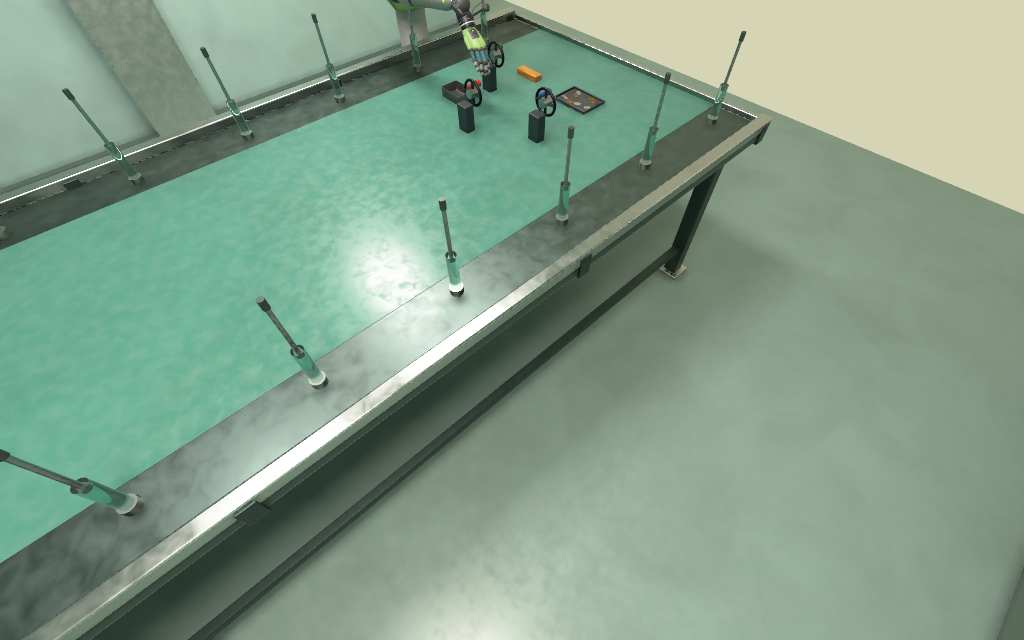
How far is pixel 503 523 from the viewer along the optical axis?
1769 mm

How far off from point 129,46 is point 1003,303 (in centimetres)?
521.9

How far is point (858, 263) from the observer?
257.7 centimetres

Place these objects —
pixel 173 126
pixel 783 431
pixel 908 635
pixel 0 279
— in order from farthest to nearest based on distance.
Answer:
1. pixel 173 126
2. pixel 783 431
3. pixel 908 635
4. pixel 0 279

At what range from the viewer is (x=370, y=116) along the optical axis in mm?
1958

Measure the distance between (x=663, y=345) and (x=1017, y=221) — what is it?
8.282 ft

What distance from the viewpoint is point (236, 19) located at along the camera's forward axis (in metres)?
3.126

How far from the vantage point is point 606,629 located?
156.3 centimetres

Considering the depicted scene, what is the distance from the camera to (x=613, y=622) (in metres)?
1.574

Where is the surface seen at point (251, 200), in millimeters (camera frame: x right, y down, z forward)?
(-942, -432, 1627)

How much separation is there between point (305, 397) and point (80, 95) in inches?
124.89

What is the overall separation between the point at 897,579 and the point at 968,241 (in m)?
2.184

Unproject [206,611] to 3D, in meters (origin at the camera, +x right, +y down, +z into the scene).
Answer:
(-1.089, 1.039, 1.603)

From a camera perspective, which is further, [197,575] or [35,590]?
[197,575]

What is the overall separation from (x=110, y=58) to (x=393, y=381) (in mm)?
3182

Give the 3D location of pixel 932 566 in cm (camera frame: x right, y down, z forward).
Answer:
(156.0, 91.4, 166.9)

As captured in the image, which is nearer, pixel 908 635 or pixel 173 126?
pixel 908 635

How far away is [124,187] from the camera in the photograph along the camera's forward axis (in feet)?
5.519

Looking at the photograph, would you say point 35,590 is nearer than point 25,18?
Yes

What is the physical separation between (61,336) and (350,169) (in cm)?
101.5

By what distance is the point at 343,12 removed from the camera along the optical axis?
3.558 metres

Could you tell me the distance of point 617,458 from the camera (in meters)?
1.919

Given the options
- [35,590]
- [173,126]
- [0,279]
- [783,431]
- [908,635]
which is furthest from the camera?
[173,126]
